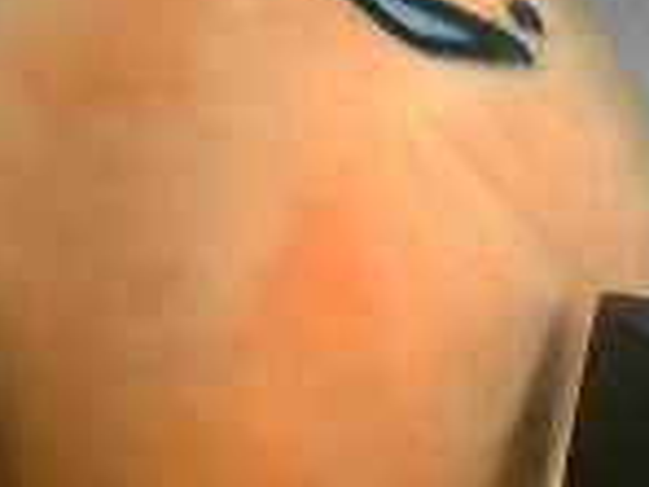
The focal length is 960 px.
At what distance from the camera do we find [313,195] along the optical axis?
10.8 cm

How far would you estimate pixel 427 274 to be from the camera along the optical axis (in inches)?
3.77

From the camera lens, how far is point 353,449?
89 mm

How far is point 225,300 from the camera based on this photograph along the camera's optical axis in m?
0.090

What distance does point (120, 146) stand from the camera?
0.313ft

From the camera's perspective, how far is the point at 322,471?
8.8 cm

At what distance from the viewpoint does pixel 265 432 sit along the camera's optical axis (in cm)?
8.6

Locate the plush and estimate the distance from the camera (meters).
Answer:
(247, 230), 0.101 meters

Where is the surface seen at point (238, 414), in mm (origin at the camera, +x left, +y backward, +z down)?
(8, -86, 16)

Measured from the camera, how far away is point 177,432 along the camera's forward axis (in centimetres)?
8.5
